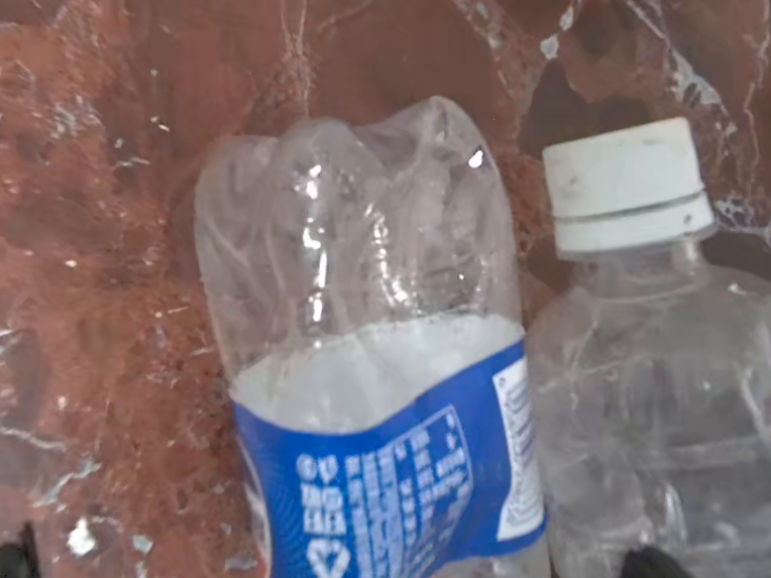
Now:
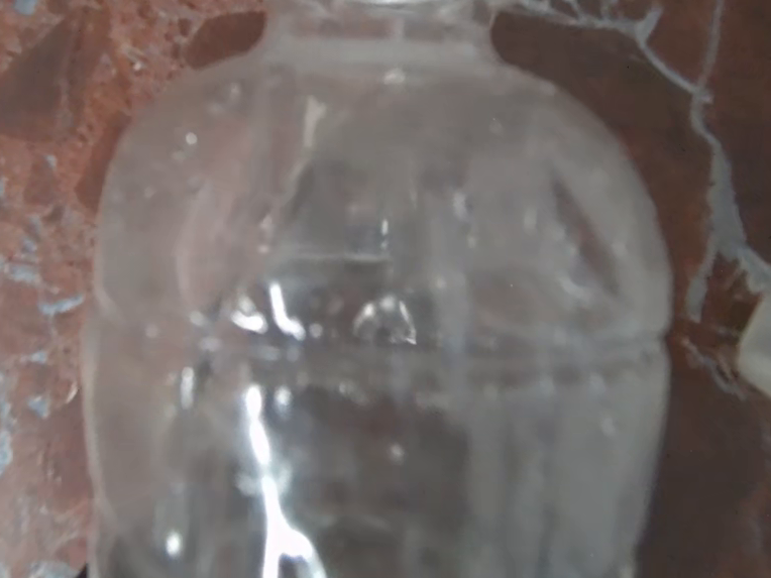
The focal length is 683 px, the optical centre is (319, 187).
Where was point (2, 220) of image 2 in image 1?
hidden
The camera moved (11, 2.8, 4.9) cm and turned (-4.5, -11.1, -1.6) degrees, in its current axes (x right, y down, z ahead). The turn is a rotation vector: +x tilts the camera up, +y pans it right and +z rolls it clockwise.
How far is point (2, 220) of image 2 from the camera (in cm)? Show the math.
In image 1: hidden, so can't triangulate
Estimated depth ~ 11.5 cm
